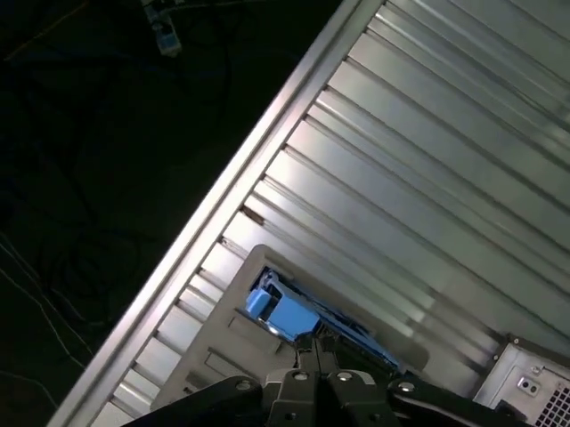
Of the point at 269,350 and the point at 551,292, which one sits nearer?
the point at 269,350

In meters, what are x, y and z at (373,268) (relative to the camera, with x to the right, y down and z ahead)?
(0.094, 0.054, 0.375)

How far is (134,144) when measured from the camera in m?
1.19

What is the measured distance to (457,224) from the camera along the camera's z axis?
0.38m

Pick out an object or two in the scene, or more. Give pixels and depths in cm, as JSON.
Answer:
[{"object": "disk", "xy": [287, 316], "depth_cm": 21.3}, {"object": "grey holder", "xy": [223, 359], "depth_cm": 34.9}]

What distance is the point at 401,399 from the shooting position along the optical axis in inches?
4.06

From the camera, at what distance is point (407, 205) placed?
1.242ft

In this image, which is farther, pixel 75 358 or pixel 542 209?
pixel 75 358

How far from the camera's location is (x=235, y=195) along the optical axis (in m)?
0.37

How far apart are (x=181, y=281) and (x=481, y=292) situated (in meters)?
0.32

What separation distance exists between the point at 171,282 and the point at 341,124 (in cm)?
24.8

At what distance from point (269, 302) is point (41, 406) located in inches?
54.42

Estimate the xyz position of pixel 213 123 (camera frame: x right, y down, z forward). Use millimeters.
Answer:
(-246, -325, 1207)

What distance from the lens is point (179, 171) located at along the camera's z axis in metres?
1.20

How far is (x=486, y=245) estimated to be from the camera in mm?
379

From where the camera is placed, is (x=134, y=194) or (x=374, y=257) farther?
(x=134, y=194)

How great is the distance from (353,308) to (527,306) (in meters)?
0.19

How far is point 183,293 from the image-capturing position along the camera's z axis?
0.37m
